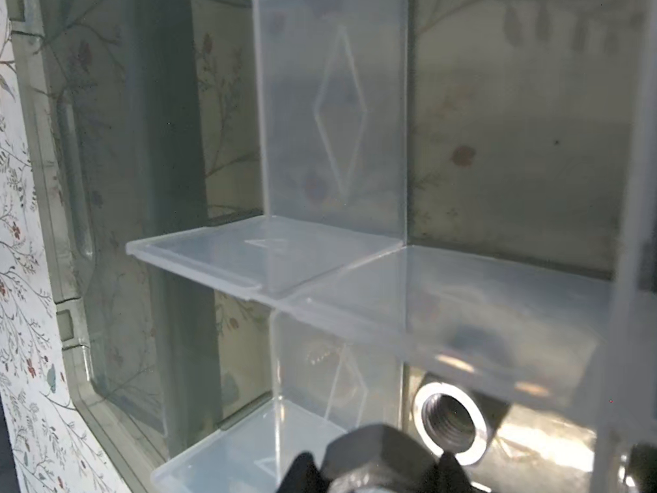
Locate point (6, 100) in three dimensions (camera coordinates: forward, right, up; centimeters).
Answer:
(35.0, -23.5, 10.2)

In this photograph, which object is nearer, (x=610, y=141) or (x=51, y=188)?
(x=610, y=141)

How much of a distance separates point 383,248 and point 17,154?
13.61 inches

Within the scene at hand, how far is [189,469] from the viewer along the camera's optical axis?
15.6cm

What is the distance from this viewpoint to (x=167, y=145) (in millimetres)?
142

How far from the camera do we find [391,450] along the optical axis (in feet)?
0.288

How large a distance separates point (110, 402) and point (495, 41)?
328mm

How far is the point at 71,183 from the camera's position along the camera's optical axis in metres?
0.282

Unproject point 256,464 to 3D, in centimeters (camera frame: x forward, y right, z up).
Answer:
(15.6, -2.3, -6.9)

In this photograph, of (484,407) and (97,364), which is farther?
(97,364)

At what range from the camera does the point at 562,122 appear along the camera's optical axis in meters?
0.099

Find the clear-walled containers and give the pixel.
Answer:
(329, 116)

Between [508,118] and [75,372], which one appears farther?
[75,372]

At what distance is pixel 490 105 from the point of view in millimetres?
110

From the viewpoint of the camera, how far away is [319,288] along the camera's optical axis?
0.322 feet

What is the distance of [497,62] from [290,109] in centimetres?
5.7

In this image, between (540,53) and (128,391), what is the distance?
0.301m

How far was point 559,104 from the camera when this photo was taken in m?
0.098
